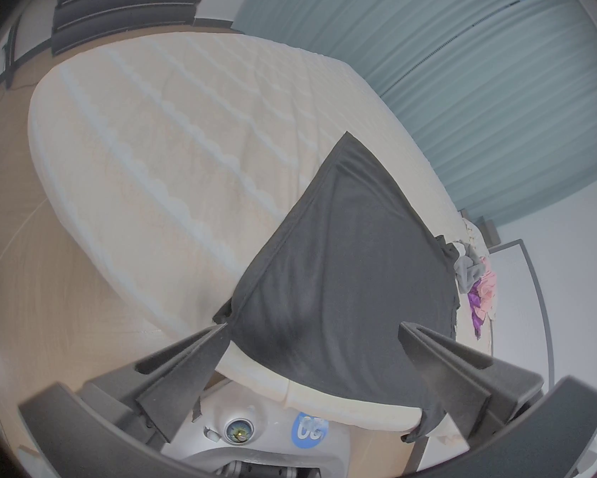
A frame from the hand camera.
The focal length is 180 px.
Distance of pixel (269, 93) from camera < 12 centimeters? no
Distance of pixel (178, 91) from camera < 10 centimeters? no
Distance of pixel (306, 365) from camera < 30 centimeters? yes
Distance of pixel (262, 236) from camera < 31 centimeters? yes
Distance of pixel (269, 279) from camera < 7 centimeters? no
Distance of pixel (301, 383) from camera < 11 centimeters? no
